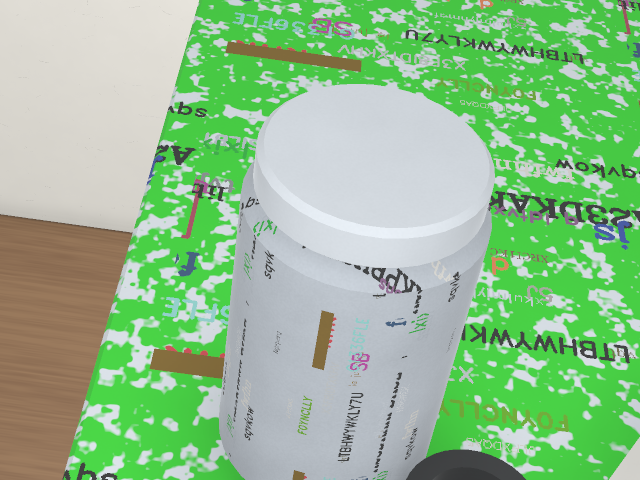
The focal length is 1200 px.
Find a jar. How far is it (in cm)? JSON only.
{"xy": [351, 283], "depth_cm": 33.1}
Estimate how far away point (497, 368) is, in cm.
46.9
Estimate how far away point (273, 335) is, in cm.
35.6
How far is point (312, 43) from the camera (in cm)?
62.0
